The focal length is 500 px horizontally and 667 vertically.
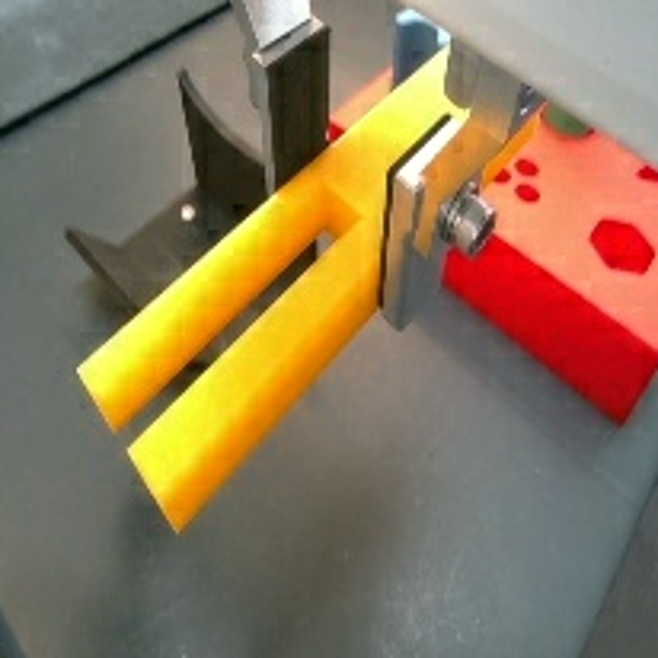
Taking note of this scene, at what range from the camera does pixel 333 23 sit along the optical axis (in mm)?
518

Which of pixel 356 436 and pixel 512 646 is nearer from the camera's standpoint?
pixel 512 646

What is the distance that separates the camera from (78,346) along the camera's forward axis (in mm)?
310

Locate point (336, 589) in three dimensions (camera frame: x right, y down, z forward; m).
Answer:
(0.004, 0.094, 0.238)

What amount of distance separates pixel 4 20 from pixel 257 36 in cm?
41.0

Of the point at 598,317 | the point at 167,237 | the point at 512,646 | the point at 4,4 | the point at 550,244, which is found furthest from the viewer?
the point at 4,4

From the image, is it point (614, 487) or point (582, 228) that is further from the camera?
point (582, 228)

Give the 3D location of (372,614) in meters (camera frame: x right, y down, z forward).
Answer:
(0.020, 0.100, 0.232)

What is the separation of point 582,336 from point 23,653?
302 millimetres

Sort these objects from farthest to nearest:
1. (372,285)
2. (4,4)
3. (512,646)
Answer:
(4,4) → (512,646) → (372,285)

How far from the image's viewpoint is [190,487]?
117 millimetres

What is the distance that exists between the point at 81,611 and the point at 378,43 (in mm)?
445

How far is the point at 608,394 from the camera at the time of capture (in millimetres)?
277

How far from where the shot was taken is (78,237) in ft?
0.999

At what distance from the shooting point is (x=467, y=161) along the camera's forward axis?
0.120 m

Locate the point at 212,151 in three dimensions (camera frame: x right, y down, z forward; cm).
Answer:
(-8.0, -9.1, 33.9)

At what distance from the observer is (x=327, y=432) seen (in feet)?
0.917

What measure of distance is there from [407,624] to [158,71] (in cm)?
42.5

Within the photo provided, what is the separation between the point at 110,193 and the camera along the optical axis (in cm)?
38.3

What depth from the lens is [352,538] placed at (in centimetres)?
25.0

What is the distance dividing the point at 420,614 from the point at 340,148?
16.4 cm

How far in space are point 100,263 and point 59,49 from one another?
242 mm
